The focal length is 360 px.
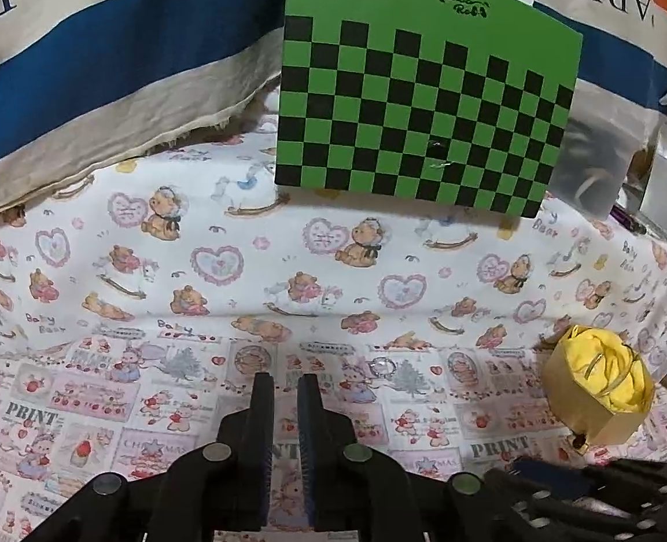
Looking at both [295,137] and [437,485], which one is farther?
[295,137]

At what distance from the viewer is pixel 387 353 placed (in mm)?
284

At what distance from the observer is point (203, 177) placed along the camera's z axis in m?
0.20

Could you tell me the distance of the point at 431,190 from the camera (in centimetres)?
19.6

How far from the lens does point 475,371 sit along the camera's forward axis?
0.28 m

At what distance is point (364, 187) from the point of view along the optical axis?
19.3 cm

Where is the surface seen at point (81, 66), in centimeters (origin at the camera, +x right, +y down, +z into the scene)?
(-13.4, -12.0, 13.7)

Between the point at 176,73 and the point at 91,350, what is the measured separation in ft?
0.72

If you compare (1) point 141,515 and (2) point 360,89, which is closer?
(1) point 141,515

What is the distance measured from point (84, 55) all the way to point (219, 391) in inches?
9.21

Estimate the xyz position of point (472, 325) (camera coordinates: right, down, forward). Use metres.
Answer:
(0.122, 0.046, 0.291)

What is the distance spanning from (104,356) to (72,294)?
58 mm

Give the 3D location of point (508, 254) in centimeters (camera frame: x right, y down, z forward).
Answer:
(13.4, -1.4, 24.9)

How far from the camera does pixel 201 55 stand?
0.595 feet

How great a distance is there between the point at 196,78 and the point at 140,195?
8.5 cm

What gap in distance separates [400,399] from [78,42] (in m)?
0.31

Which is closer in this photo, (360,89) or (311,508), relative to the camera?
(311,508)

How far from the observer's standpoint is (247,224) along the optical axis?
0.713ft

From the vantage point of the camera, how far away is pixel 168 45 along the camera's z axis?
16.3 cm

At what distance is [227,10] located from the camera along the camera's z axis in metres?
0.17

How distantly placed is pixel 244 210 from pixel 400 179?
0.10m
